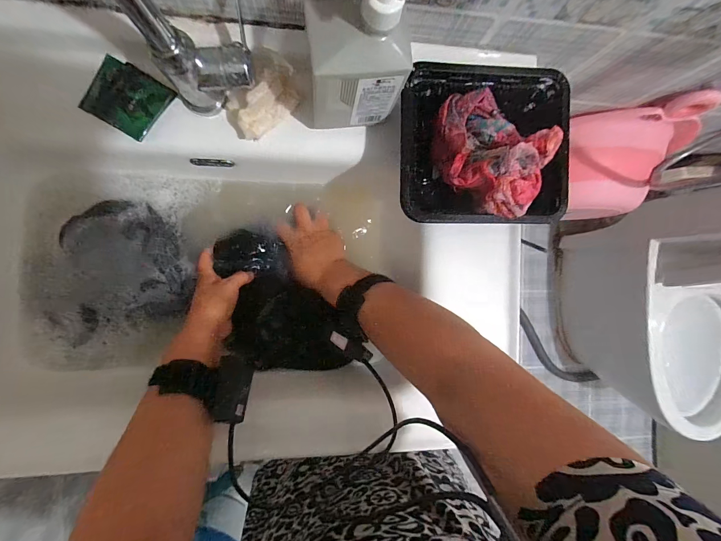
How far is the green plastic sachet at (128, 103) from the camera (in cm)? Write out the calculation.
Edge pixels: (93, 78), (160, 117)
Physical span ≈ 8.5 cm
Span in pixels = √((160 - 93)² + (117 - 78)²) = 78 px
Focal length ≈ 330 px
Distance from the camera = focal length · physical span / span in pixels = 330 · 8.5 / 78 = 36.0 cm
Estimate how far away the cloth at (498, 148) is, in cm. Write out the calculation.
Edge pixels: (434, 125), (542, 184)
Physical span ≈ 13.5 cm
Span in pixels = √((542 - 434)² + (184 - 125)²) = 123 px
Distance from the camera = focal length · physical span / span in pixels = 330 · 13.5 / 123 = 36.2 cm
